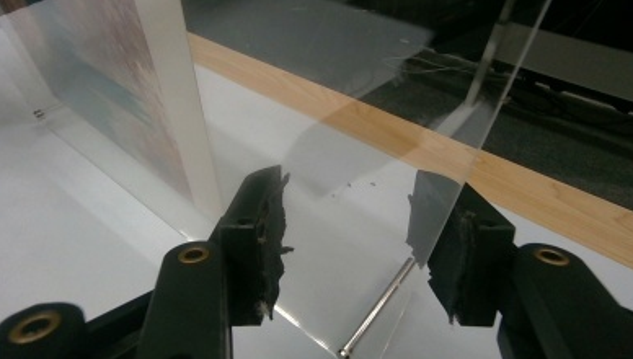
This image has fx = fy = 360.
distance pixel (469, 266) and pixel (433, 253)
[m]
About 0.018 metres.

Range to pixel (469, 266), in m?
About 0.076 metres.

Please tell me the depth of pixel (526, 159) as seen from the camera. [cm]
About 141.6 centimetres.

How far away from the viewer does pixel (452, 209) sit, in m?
About 0.082 metres.

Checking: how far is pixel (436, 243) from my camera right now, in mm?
About 90 millimetres.

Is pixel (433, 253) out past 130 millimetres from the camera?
No.

